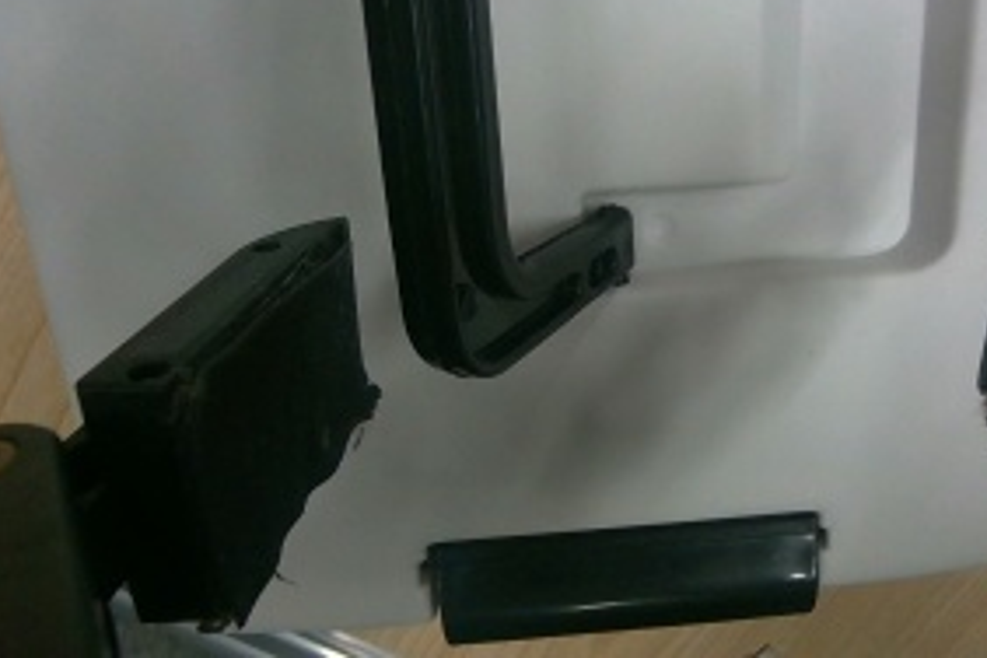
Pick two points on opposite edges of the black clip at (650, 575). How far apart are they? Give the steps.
True span ≈ 7.0 cm
Edge pixels: (433, 594), (820, 561)
Apparent span = √((820 − 433)² + (594 − 561)²) = 388 px
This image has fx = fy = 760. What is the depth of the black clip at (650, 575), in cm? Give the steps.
Distance from the camera = focal length × true span / apparent span = 760 × 7.0 / 388 = 13.7 cm
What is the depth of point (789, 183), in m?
0.12
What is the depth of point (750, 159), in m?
0.12
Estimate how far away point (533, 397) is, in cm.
13.1
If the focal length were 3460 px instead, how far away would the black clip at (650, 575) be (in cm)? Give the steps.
Distance from the camera = focal length × true span / apparent span = 3460 × 7.0 / 388 = 62.4 cm
